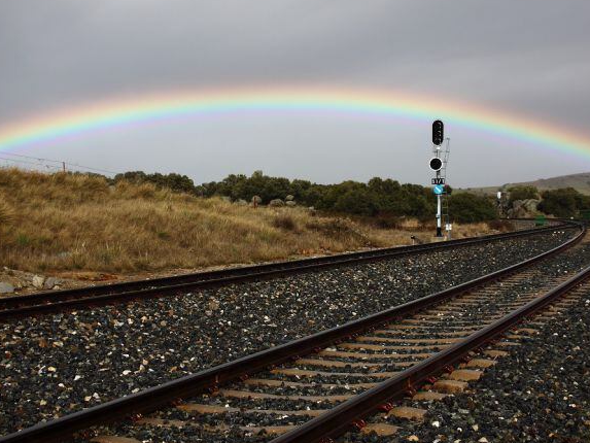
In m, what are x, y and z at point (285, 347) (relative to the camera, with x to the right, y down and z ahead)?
(-0.11, 1.56, 6.92)

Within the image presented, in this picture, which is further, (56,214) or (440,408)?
(56,214)

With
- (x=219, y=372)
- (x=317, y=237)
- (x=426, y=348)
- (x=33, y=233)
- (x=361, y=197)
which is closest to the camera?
(x=219, y=372)

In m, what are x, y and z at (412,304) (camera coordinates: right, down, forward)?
(2.05, 1.44, 9.61)

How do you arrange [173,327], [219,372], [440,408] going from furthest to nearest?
[173,327]
[219,372]
[440,408]

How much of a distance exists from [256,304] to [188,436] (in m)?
5.59

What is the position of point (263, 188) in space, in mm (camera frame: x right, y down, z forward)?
(-2950, -3114, 51942)

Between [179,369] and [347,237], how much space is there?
18.4m

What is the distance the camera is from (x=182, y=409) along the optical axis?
541 centimetres

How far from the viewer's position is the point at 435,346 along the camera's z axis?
7.30 metres

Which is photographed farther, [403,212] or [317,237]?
[403,212]

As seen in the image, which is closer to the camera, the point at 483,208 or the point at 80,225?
the point at 80,225

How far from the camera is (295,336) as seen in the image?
844 centimetres

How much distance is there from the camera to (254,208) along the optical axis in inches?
1269

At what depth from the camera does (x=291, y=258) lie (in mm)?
19304

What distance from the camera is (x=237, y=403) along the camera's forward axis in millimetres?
5554

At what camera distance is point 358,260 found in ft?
51.0

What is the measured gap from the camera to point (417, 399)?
17.5 ft

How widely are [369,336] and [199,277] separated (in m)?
5.57

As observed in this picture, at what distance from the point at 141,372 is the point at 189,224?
15.3 metres

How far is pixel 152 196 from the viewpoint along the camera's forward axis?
2853 cm

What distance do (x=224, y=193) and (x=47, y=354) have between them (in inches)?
1827

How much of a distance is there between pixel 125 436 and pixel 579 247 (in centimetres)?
2073
